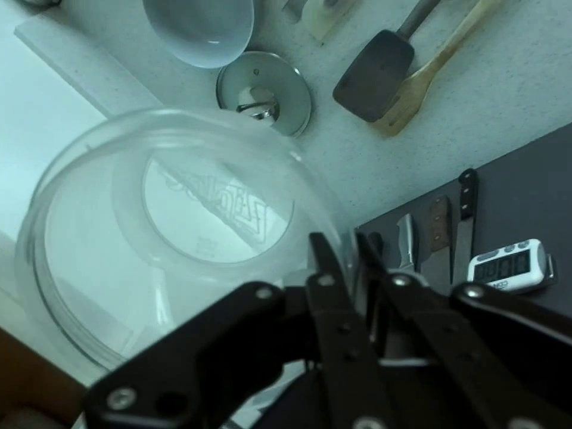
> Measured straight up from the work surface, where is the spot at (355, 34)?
0.000 metres.
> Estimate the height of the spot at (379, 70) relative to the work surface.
0.034 metres.
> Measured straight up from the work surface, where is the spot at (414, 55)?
0.000 metres.
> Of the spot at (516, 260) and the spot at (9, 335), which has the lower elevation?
The spot at (516, 260).
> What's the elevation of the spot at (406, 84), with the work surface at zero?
0.017 metres.
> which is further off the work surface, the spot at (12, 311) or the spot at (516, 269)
The spot at (12, 311).
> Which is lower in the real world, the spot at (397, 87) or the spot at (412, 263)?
The spot at (397, 87).
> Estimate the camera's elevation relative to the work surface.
0.635 metres.
